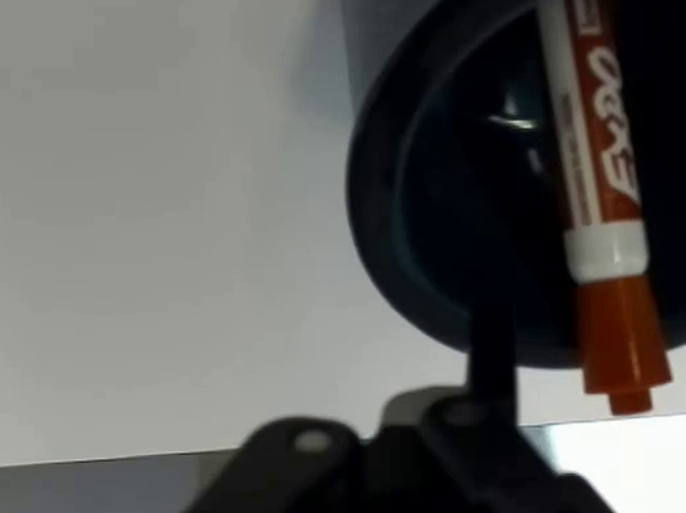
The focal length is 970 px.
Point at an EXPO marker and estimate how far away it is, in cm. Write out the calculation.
Location: (602, 175)
Endpoints: (564, 207), (641, 194)
Apparent size = √((641 − 564)² + (207 − 194)²) = 78 px
Physical size ≈ 1.5 cm
Distance from the camera = focal length × physical size / apparent size = 970 × 1.5 / 78 = 18.7 cm
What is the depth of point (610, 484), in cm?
105.1
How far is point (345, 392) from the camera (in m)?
0.330
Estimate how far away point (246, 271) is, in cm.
28.6
